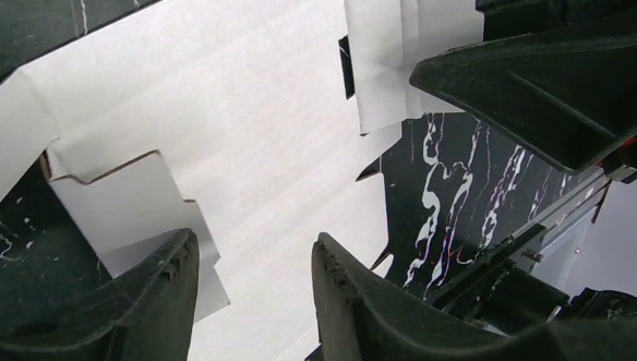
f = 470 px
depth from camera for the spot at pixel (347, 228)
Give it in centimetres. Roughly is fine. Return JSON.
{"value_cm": 27}
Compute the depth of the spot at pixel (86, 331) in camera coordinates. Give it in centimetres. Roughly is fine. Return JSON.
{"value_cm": 6}
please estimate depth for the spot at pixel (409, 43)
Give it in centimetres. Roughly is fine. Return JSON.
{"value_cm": 23}
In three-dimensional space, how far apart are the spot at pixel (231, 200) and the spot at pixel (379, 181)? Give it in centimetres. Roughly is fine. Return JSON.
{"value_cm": 11}
